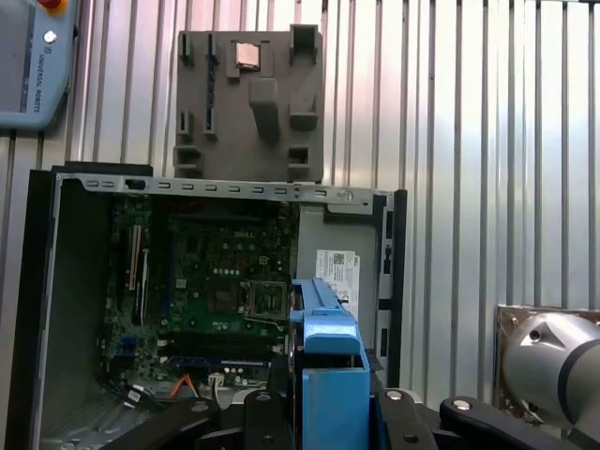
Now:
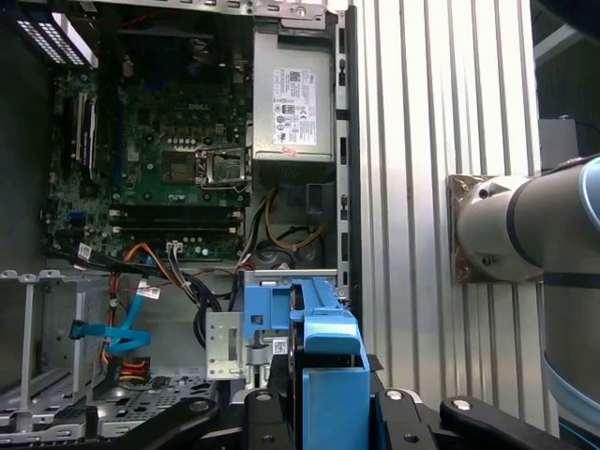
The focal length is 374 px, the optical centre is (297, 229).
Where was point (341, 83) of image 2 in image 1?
[386, 271]
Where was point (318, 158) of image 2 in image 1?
hidden
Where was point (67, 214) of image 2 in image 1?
[120, 338]
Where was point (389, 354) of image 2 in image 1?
out of view
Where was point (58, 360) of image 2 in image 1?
out of view
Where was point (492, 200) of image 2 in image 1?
[544, 349]
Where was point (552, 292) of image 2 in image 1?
out of view
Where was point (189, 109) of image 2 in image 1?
[235, 237]
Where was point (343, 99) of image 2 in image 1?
[387, 288]
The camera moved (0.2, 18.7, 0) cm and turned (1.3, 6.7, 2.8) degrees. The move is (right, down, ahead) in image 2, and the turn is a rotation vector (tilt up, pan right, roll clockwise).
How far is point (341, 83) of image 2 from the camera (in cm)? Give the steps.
In image 1: (386, 271)
Lens distortion: small
Corrected for the turn = (386, 271) rotated by (-1.3, -6.7, -2.8) degrees = (343, 275)
Shift in y = 275 - 83 = 192 px
Pixels from centre = 275 - 229 = 46 px
Depth = (focal length * move down - pixels from centre * move ahead) / shift = (374 * 18.7 - 46 * 0) / 192 = (6993.8 - 0) / 192 = 6993.8 / 192 = 36.4 cm
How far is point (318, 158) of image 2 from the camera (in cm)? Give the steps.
In image 1: hidden, so can't triangulate
Depth by eye ≈ 36.2 cm
